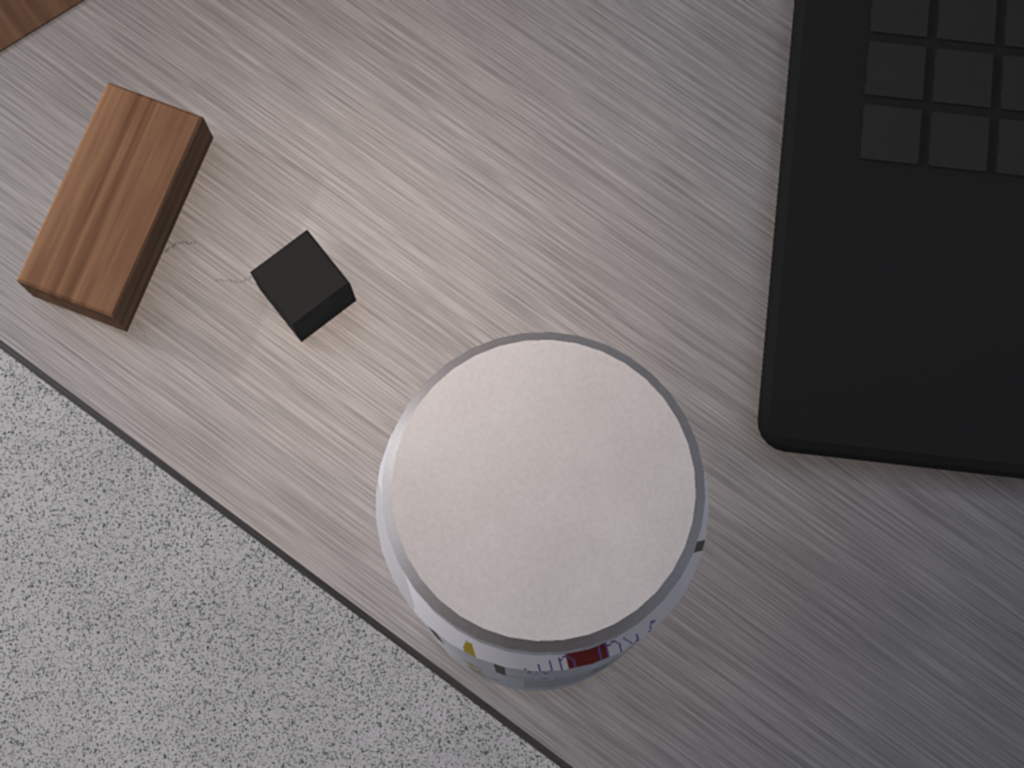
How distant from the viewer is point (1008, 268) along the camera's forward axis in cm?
46.9

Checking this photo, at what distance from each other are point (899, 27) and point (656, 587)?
0.772 ft

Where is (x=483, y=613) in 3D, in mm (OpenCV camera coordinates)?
(-5, 42, 310)

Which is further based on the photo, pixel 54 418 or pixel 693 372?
pixel 54 418

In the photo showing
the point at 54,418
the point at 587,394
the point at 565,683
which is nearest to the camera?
the point at 587,394

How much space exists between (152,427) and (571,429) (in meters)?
0.191

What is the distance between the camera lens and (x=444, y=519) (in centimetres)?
31.4

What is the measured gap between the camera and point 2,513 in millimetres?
1201

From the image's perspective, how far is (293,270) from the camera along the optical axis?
1.514ft

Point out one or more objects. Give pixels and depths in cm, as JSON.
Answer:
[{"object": "block", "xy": [116, 207], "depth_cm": 46.7}, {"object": "cube", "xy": [304, 285], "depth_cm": 46.1}]

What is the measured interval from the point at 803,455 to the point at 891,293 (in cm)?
5.1

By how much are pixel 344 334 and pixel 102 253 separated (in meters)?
0.069

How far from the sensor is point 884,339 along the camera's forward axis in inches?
18.30

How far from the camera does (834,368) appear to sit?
18.24 inches

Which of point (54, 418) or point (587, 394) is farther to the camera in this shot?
point (54, 418)

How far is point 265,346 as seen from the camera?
47.7 cm

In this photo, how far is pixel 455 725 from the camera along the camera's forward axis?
46.05 inches

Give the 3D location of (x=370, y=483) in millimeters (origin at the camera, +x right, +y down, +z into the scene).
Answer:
(-39, 27, 469)
